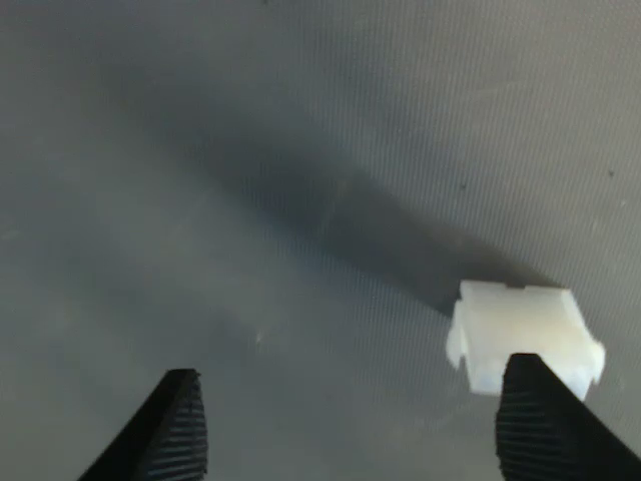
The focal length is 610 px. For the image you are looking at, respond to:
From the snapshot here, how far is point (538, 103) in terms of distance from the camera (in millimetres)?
118

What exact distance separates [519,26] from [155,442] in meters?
0.094

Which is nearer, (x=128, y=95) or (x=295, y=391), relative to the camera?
(x=128, y=95)

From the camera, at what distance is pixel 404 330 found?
14.7 cm

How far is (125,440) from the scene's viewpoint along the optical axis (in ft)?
0.302

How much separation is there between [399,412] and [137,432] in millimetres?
84

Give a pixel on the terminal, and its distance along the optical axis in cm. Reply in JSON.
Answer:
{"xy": [521, 335], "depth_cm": 12.4}

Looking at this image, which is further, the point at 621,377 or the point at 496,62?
the point at 621,377

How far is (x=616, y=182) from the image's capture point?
0.406 ft

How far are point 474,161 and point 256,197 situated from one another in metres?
0.047

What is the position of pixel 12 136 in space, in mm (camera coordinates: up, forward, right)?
(22, 131, -66)

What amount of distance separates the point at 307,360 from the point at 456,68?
0.259 feet

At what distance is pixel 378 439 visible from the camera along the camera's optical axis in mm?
165

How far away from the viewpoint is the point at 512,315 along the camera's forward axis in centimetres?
12.9

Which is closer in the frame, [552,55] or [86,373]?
[552,55]

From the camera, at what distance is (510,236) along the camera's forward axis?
132 millimetres

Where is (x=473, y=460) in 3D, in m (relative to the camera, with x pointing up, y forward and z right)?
(-0.060, 0.166, 0.041)

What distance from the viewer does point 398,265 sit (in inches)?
5.43
